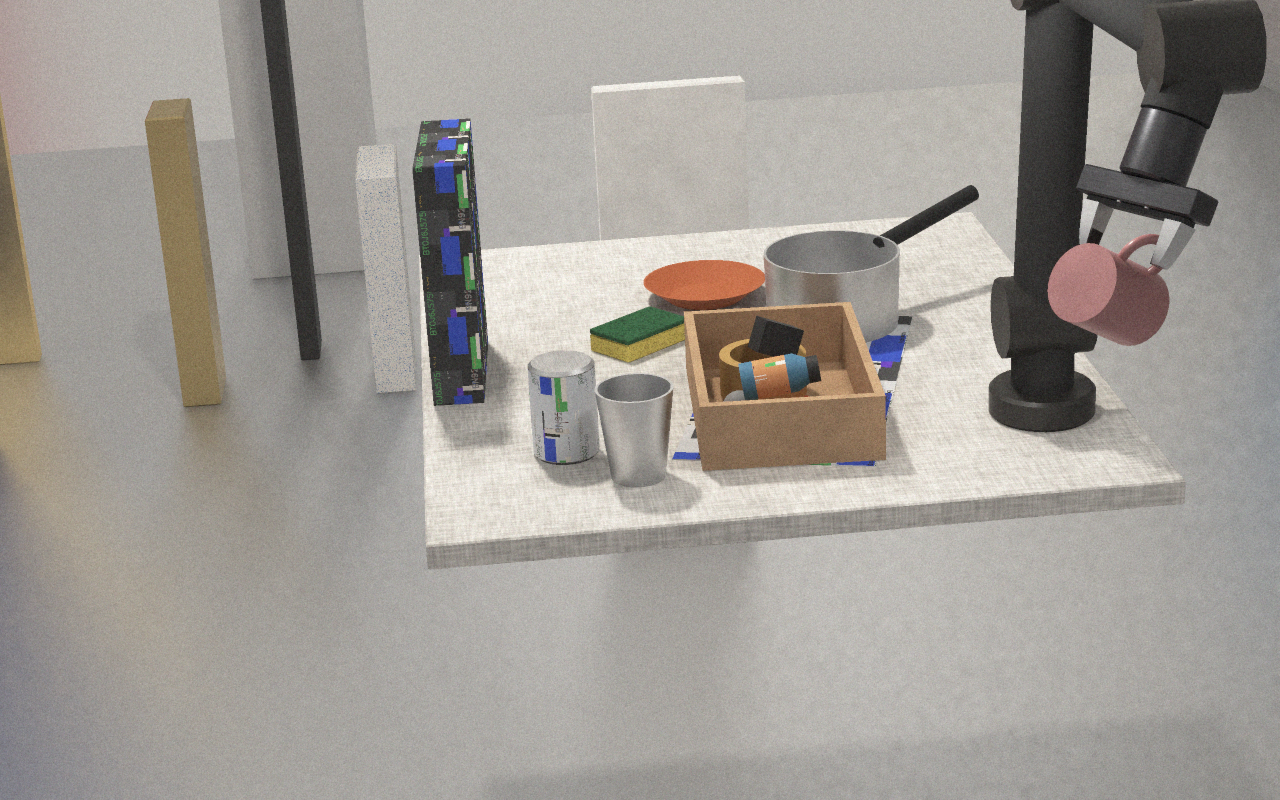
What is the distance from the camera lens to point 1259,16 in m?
2.13

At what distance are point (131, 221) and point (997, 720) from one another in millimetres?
3474

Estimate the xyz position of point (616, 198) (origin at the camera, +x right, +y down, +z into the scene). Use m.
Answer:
(-0.041, -0.354, 3.944)

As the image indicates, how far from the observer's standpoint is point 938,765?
340.7cm

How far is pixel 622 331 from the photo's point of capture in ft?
9.07

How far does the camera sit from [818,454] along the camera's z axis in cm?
243.2

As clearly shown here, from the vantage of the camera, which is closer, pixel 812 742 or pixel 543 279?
pixel 543 279

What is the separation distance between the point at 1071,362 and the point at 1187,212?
411 millimetres

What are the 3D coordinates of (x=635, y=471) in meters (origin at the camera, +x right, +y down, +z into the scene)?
(-0.005, 0.076, 2.395)

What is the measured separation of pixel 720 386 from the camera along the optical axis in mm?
2611

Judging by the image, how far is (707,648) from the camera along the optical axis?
12.410 ft

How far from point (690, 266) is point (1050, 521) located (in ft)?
4.64

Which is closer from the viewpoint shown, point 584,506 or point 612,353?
point 584,506

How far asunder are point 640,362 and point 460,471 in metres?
0.36

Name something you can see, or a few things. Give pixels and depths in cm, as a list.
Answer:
- pot (850, 255): 288.2 cm
- bottle (778, 375): 247.8 cm

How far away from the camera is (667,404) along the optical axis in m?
2.38

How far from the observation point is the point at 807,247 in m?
2.88
